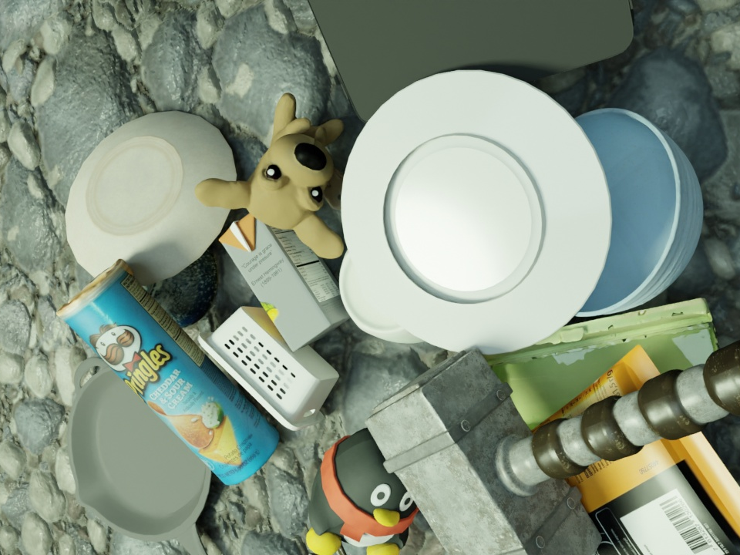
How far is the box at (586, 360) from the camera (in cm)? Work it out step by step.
Edge pixels: (512, 391), (712, 315)
Physical size ≈ 16.9 cm
Apparent size = √((712 - 512)² + (391 - 315)²) = 214 px
Focal length ≈ 710 px
Depth = focal length × physical size / apparent size = 710 × 16.9 / 214 = 56.1 cm
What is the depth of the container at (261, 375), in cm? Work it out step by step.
Edge pixels: (221, 324), (322, 418)
Physical size ≈ 12.9 cm
Apparent size = √((322 - 221)² + (418 - 324)²) = 138 px
Depth = focal length × physical size / apparent size = 710 × 12.9 / 138 = 66.4 cm
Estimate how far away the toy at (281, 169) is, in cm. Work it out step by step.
Edge pixels: (196, 186), (344, 253)
Physical size ≈ 13.9 cm
Apparent size = √((344 - 196)² + (253 - 186)²) = 162 px
Depth = focal length × physical size / apparent size = 710 × 13.9 / 162 = 60.9 cm
